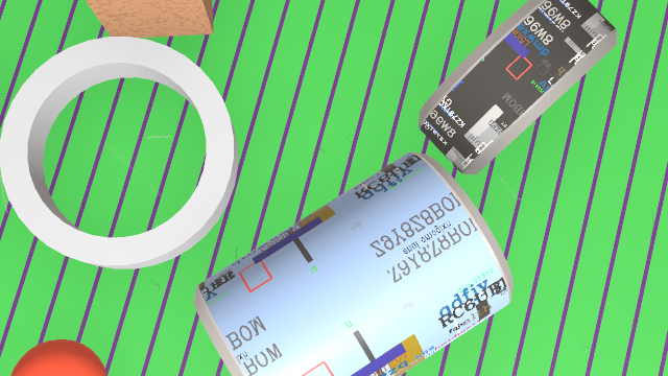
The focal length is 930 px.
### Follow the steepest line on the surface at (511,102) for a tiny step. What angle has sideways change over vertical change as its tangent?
62°.

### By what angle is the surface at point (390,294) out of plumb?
77°.

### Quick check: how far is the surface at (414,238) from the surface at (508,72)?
0.07 meters.

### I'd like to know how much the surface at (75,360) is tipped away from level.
50°.

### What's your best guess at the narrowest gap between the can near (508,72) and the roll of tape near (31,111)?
0.08 meters.

